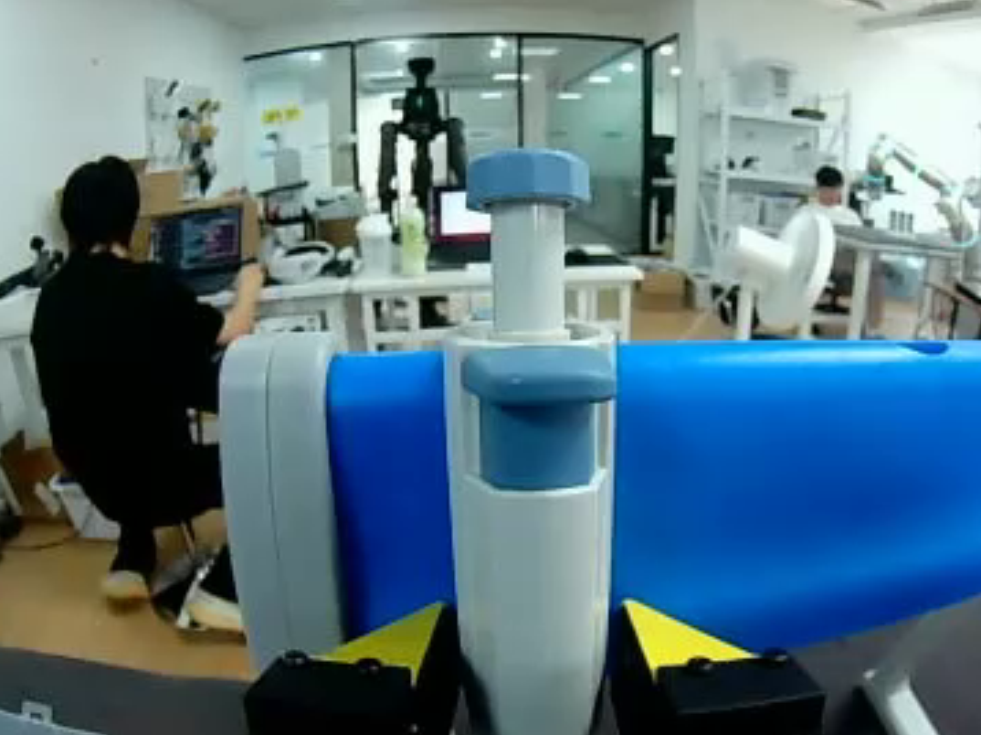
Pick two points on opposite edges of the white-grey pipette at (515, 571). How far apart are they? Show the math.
Actual size ~ 2.2 cm
Edges: (456, 571), (609, 571)
Apparent size = 609 - 456 = 153 px
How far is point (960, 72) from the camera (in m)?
3.88
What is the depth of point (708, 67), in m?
3.92
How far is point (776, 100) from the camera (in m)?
3.80
